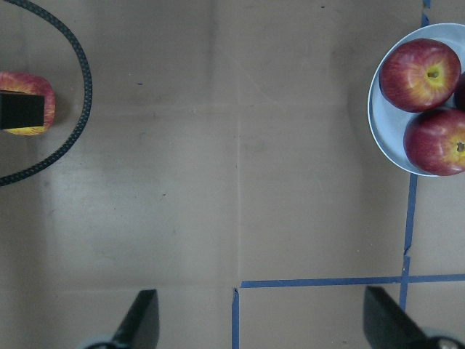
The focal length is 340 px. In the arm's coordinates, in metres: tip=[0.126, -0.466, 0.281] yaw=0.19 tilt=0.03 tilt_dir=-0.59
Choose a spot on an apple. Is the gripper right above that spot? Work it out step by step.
Apple: pixel (420, 72)
Going straight down, the gripper lands at: (239, 194)
Offset right in the image ≈ 0.189 m
Offset up in the image ≈ 0.140 m
Image right, in the arm's axes = (cos(yaw), sin(yaw)) = (cos(0.19), sin(0.19)) = (0.982, 0.189)
Image up, in the arm's axes = (-sin(yaw), cos(yaw)) = (-0.189, 0.982)
Move = offset right × image right + offset up × image up = 0.189 × (0.982, 0.189) + 0.140 × (-0.189, 0.982) = (0.159, 0.173) m
Target = tip + move = (0.126, -0.466) + (0.159, 0.173) = (0.285, -0.293) m
Length of the move = √(0.159² + 0.173²) = 0.235 m
Lined up (within 0.02 m)? 0.235 ≥ 0.02, so no
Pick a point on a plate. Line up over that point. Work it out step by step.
Plate: pixel (388, 120)
Going straight down, the gripper lands at: (239, 194)
Offset right in the image ≈ 0.190 m
Offset up in the image ≈ 0.093 m
Image right, in the arm's axes = (cos(yaw), sin(yaw)) = (cos(0.19), sin(0.19)) = (0.982, 0.189)
Image up, in the arm's axes = (-sin(yaw), cos(yaw)) = (-0.189, 0.982)
Move = offset right × image right + offset up × image up = 0.190 × (0.982, 0.189) + 0.093 × (-0.189, 0.982) = (0.169, 0.127) m
Target = tip + move = (0.126, -0.466) + (0.169, 0.127) = (0.295, -0.339) m
Length of the move = √(0.169² + 0.127²) = 0.211 m
Lined up already (within 0.02 m)? 0.211 ≥ 0.02, so no
